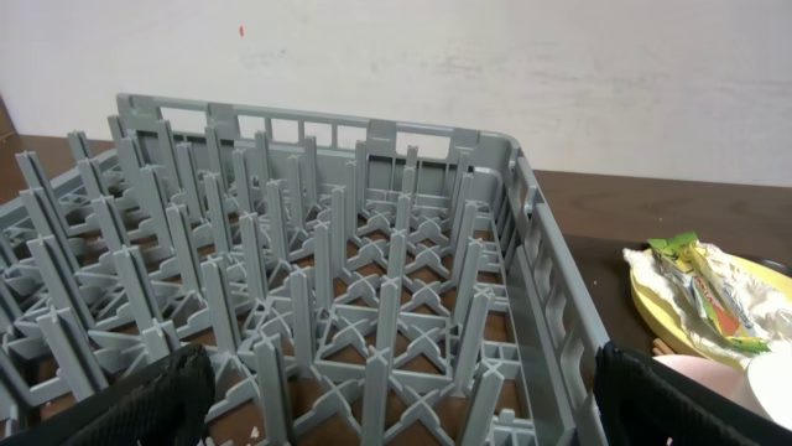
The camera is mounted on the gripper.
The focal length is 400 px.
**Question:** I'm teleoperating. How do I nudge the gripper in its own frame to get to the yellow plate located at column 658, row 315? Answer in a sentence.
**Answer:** You'd move 8.6 inches to the right, 5.7 inches down and 7.8 inches forward.

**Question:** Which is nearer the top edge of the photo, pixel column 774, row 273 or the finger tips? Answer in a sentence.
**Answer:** Pixel column 774, row 273 is closer to the top edge than the finger tips.

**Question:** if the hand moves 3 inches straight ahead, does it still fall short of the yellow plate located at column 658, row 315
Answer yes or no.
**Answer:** Yes

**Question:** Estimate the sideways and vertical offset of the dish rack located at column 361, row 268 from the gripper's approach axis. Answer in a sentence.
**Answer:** The in-plane displacement from the gripper axis to the dish rack located at column 361, row 268 amounts to 1.4 inches to the left and 5.3 inches down.

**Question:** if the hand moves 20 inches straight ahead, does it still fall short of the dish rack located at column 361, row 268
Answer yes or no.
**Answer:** No

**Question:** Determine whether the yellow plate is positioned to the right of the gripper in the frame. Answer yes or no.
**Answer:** Yes

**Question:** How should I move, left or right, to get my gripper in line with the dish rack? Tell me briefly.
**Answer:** Should be left.

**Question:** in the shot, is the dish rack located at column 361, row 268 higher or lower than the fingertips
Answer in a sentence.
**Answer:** The dish rack located at column 361, row 268 is higher in the shot.

